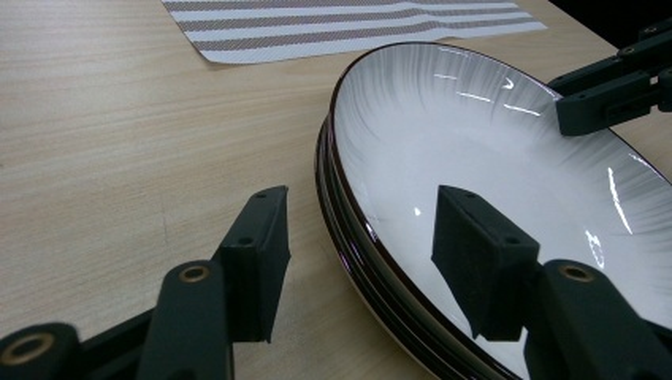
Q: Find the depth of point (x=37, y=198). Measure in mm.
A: Roughly 123 mm from the viewpoint.
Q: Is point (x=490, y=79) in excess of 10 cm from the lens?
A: yes
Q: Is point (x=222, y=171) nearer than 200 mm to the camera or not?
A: yes
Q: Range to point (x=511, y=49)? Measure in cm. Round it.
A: About 35 cm from the camera.
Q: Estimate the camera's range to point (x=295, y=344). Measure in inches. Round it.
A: It's about 5 in away.
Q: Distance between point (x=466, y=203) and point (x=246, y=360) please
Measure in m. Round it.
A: Around 0.09 m.
